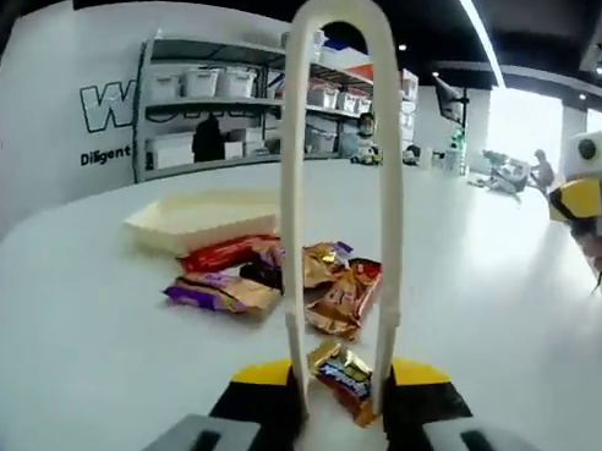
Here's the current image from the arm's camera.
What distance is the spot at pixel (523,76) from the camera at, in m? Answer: 2.922 metres
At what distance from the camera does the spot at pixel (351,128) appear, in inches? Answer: 137.2 inches
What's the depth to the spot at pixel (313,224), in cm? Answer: 34.2 centimetres
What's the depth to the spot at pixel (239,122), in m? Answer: 2.702 metres
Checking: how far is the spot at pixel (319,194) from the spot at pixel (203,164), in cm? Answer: 182.2 centimetres
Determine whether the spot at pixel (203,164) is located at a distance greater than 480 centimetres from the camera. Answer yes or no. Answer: no
